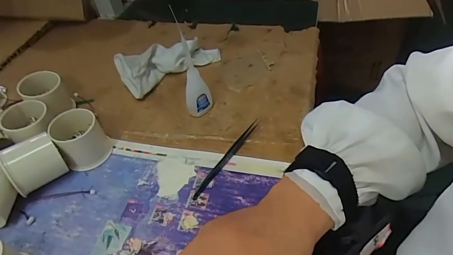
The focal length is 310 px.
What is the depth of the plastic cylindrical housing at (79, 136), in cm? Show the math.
Edges: (63, 111), (97, 166)
True size parallel to the image plane ≈ 7.4 cm
Size in pixels = √((97 - 63)² + (166 - 111)²) = 65 px
Distance = focal length · true size / size in pixels = 310 · 7.4 / 65 = 35.3 cm
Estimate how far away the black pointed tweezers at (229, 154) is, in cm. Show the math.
Edges: (257, 120), (192, 199)
True size parallel to the image plane ≈ 11.7 cm
Size in pixels = √((257 - 192)² + (199 - 120)²) = 102 px
Distance = focal length · true size / size in pixels = 310 · 11.7 / 102 = 35.6 cm
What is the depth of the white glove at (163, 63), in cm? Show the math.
Edges: (130, 92), (218, 49)
True size parallel to the image plane ≈ 15.0 cm
Size in pixels = √((218 - 130)² + (92 - 49)²) = 98 px
Distance = focal length · true size / size in pixels = 310 · 15.0 / 98 = 47.4 cm
